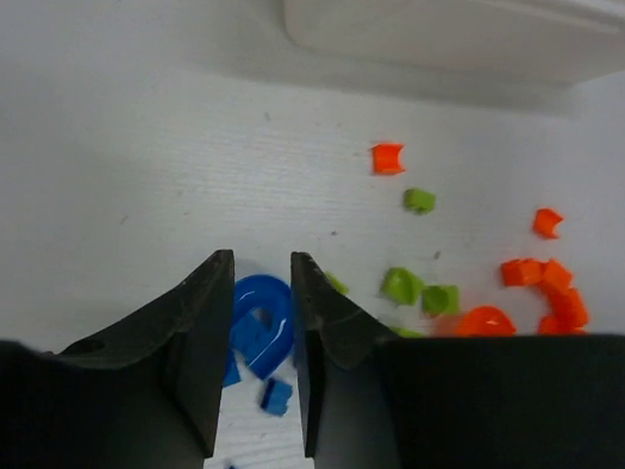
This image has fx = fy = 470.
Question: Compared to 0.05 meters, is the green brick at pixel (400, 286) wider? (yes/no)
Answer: no

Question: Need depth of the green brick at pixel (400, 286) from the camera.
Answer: about 26.2 centimeters

